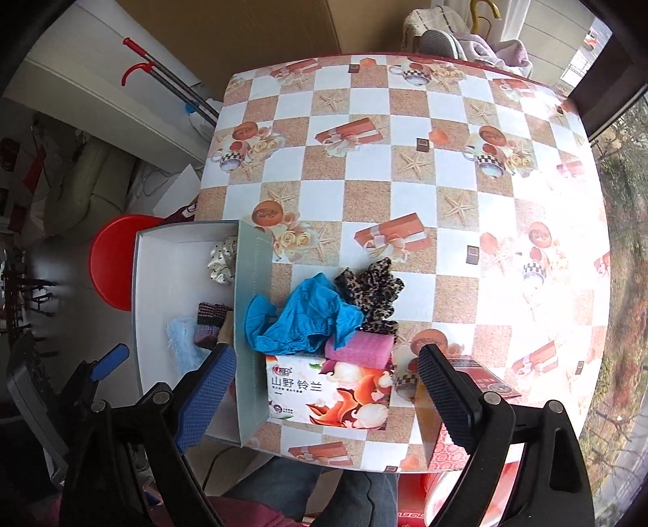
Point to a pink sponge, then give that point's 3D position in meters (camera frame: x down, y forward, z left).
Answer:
[361, 345], at (0.074, 0.264, -0.038)

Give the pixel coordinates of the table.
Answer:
(405,203)

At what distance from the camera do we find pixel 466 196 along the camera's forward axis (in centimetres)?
30.4

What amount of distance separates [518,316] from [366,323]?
23.1 cm

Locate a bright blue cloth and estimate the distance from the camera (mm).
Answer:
(308, 320), 283 mm

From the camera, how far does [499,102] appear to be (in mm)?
284

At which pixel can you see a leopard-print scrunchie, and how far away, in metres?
(373, 292), 0.307 metres

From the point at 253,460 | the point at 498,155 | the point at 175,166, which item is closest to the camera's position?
the point at 498,155

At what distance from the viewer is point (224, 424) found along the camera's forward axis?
0.998ft

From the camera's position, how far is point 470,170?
11.92 inches

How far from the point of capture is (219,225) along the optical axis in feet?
0.93

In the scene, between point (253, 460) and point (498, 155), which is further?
point (253, 460)

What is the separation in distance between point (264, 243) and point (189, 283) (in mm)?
172

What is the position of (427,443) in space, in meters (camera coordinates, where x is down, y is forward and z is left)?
(0.160, 0.187, -0.098)

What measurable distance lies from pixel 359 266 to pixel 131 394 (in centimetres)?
174.0

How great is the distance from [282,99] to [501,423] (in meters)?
0.50

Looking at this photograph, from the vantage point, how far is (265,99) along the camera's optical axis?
14.70 inches

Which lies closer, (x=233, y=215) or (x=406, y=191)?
(x=406, y=191)

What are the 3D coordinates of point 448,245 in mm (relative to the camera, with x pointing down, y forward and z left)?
(-42, 309, -166)

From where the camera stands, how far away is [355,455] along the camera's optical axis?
0.31 m

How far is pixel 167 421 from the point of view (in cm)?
6.3
